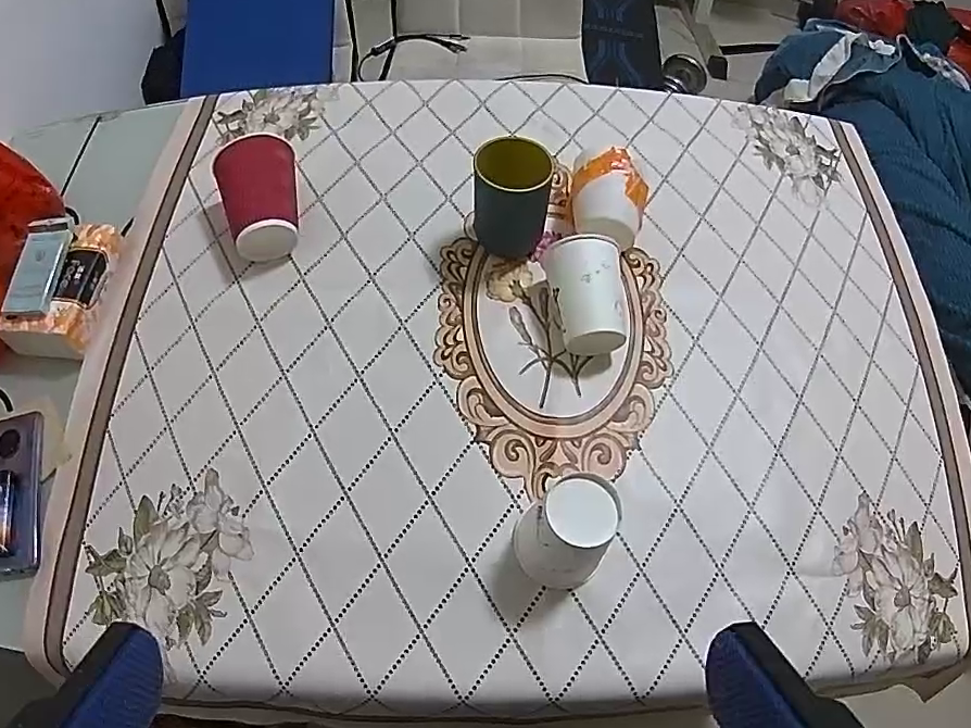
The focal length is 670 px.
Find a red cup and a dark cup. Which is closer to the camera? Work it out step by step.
Red cup: pixel (259, 197), depth ≈ 59.0 cm
Dark cup: pixel (514, 197), depth ≈ 53.4 cm
Compare the depths: 53.4 < 59.0
Answer: dark cup
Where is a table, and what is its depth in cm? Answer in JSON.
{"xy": [318, 651], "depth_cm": 48.2}
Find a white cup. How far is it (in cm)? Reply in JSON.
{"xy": [568, 531], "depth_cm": 42.7}
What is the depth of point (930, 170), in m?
1.180
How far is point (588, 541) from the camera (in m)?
0.424
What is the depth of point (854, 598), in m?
0.476
